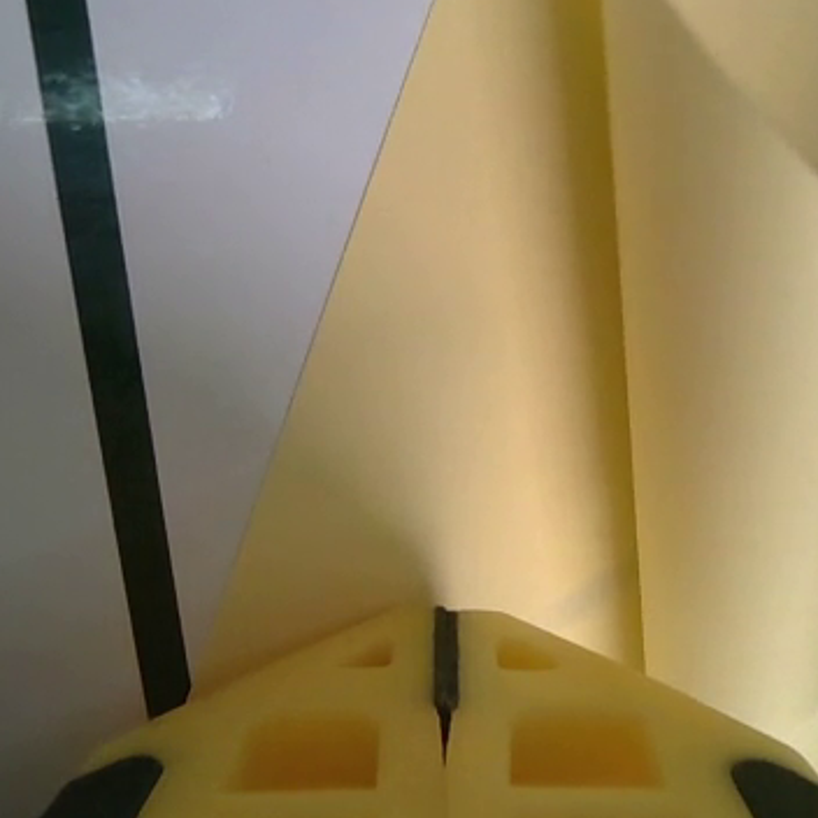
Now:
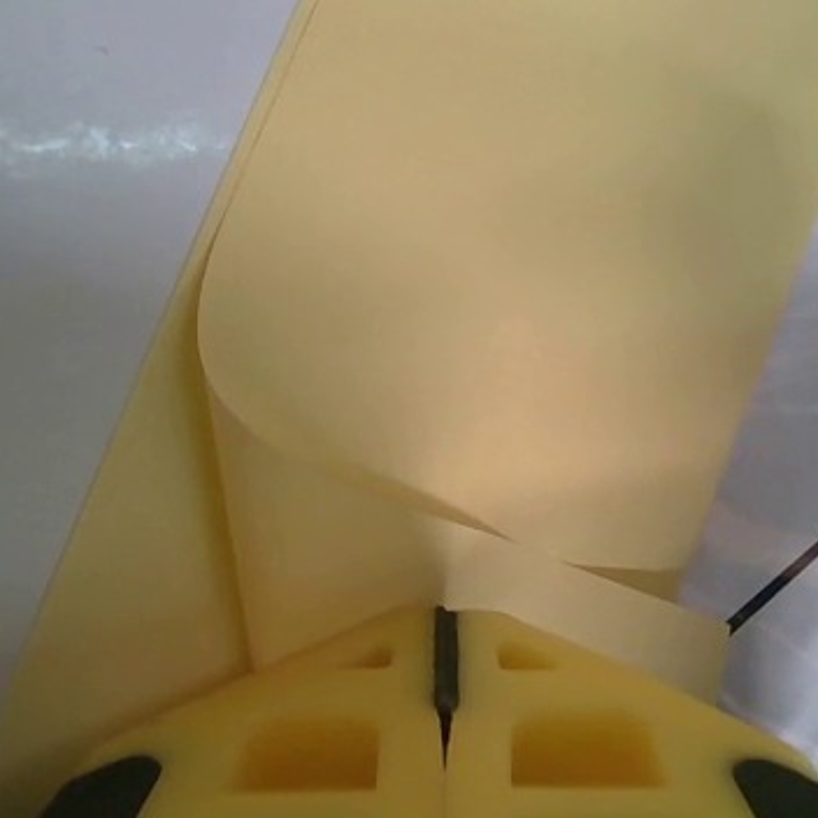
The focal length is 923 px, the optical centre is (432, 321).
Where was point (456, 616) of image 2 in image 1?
on the gripper
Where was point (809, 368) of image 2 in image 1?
out of view
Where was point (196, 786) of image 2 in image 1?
on the gripper
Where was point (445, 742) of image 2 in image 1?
on the gripper
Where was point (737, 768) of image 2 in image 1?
on the gripper
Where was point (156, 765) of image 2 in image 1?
on the gripper
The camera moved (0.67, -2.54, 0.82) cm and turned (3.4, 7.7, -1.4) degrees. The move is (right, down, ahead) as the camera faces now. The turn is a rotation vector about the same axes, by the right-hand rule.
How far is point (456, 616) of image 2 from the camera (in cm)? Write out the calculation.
Same point in image 1: it moves with the camera, so can't triangulate
Depth by eye ≈ 8.8 cm
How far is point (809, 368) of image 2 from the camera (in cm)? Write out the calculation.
Same point in image 1: out of view, so can't triangulate
Depth by eye ≈ 16.4 cm
